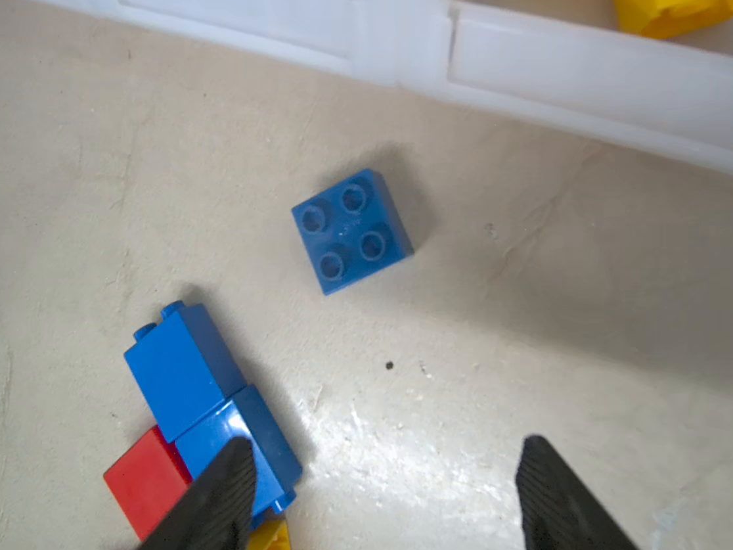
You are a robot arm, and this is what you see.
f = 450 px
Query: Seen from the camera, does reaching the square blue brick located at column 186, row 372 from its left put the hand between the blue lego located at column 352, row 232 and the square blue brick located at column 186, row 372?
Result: No
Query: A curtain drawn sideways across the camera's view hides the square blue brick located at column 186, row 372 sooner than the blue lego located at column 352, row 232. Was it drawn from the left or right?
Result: Left
